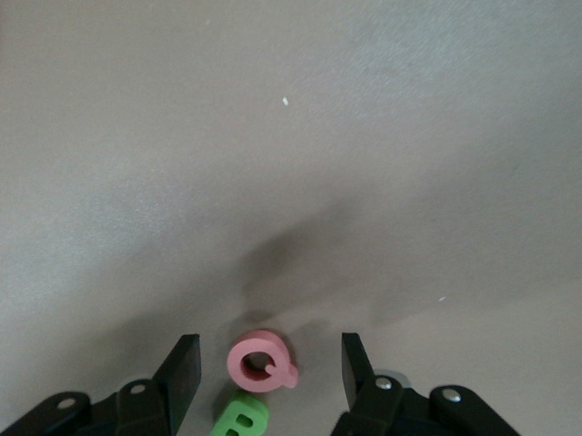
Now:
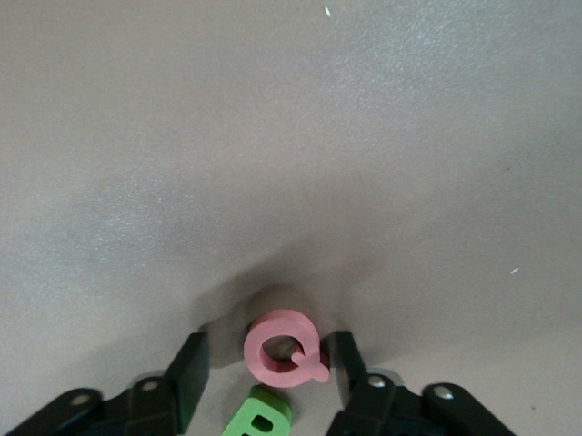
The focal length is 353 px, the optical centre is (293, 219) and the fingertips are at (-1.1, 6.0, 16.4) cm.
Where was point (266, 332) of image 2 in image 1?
[246, 349]
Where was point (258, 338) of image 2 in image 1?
[240, 352]
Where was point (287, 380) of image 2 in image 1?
[263, 386]
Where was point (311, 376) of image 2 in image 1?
[281, 383]
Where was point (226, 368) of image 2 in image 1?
[214, 375]
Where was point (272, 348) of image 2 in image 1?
[250, 361]
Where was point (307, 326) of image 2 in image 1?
[278, 345]
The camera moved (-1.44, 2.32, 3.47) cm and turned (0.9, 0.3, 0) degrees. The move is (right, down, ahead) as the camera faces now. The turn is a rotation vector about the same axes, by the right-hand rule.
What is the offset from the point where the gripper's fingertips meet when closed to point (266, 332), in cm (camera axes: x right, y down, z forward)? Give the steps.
Match in image 1: (246, 349)
Lens distortion: small
Without the rotation = (246, 349) rotated by (-0.9, -0.3, 0) degrees = (244, 355)
Parallax in y = 355 - 332 = 23 px
Pixels from centre = 355 - 219 = 136 px
Depth = (focal length × move down - pixels from centre × move ahead) / parallax = (353 × 2.32 - 136 × 3.47) / 23 = (818.96 - 471.92) / 23 = 347.04 / 23 = 15.1 cm
Right of the camera = (x - centre x) × depth / focal length = (266 - 293) × 15.1 / 353 = -1.2 cm
Down from the camera = (y - centre y) × depth / focal length = (332 - 219) × 15.1 / 353 = 4.8 cm
Offset = (right, down, depth) - fingertips = (-1.2, 4.8, 15.1) - (-1.1, 6.0, 16.4) = (-0.1, -1.2, -1.3) cm
Is that point where the fingertips would close? maybe
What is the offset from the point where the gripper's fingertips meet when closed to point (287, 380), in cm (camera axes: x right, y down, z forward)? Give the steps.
Match in image 1: (263, 386)
Lens distortion: small
Without the rotation = (263, 386) rotated by (-0.9, -0.3, 0) degrees = (261, 393)
Parallax in x = 261 - 287 = -26 px
Pixels from centre = 261 - 293 = -32 px
Depth = (focal length × move right - pixels from centre × move ahead) / parallax = (353 × (-1.44) - (-32) × 3.47) / (-26) = (-508.32 - (-111.04)) / (-26) = -397.28 / (-26) = 15.3 cm
Right of the camera = (x - centre x) × depth / focal length = (287 - 293) × 15.3 / 353 = -0.3 cm
Down from the camera = (y - centre y) × depth / focal length = (380 - 219) × 15.3 / 353 = 7.0 cm
Offset = (right, down, depth) - fingertips = (-0.3, 7.0, 15.3) - (-1.1, 6.0, 16.4) = (0.8, 1.0, -1.1) cm
Is that point where the fingertips would close? yes
